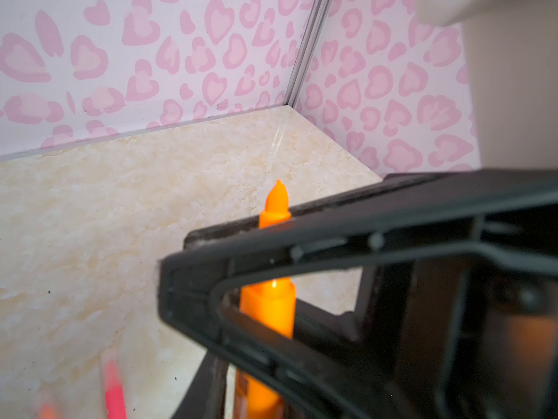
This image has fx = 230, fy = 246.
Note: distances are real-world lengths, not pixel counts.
direct distance the spot at (89, 75)–the spot at (136, 301): 14.9 inches
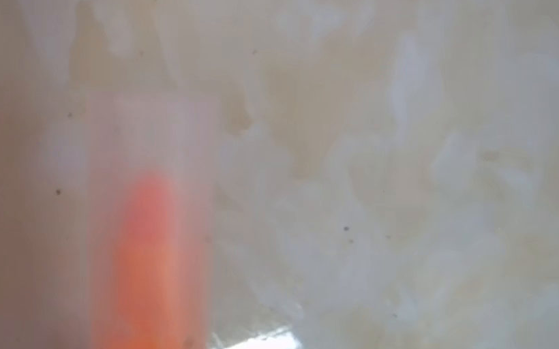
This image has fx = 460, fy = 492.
direct distance the spot at (542, 185)–the spot at (371, 4): 2.7 inches
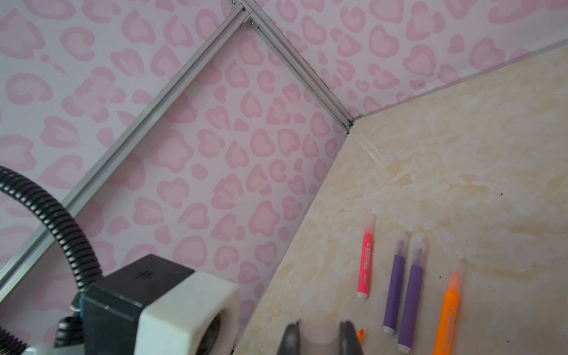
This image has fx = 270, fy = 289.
direct distance the spot at (134, 212)–the spot at (482, 163): 25.4 inches
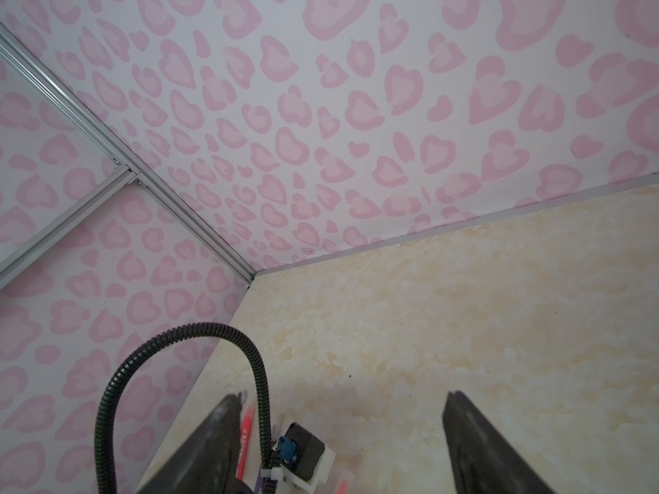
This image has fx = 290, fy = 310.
direct distance the spot at (595, 84)–the spot at (58, 14): 33.5 inches
